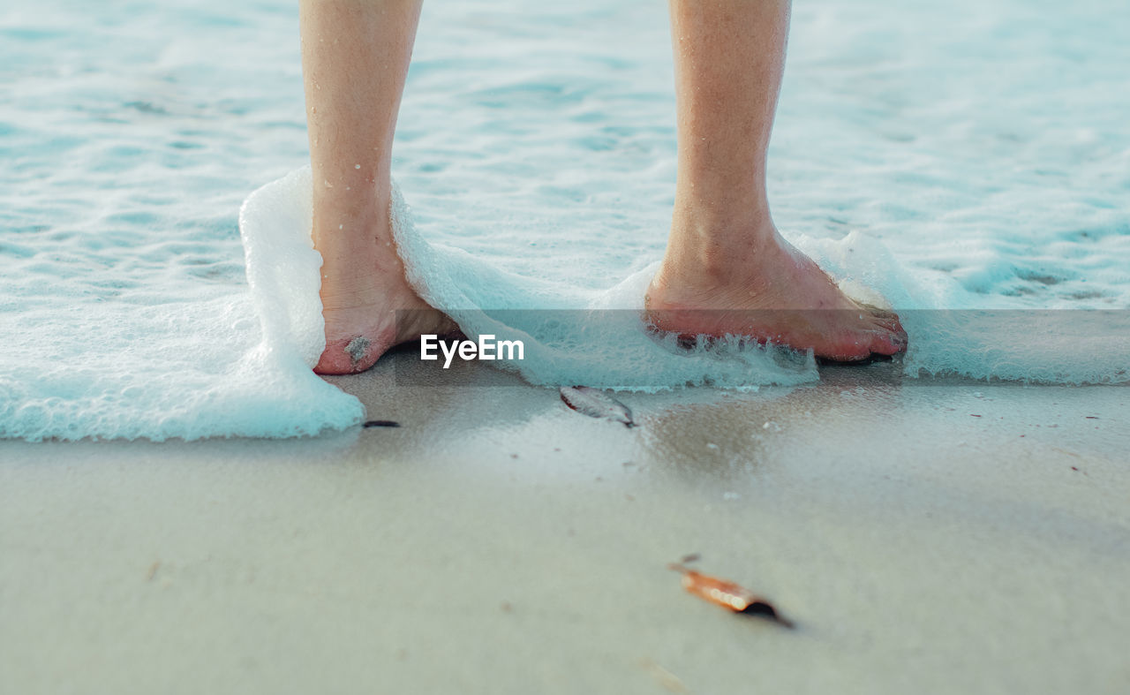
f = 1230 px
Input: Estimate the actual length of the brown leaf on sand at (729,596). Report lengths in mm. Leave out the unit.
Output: 90
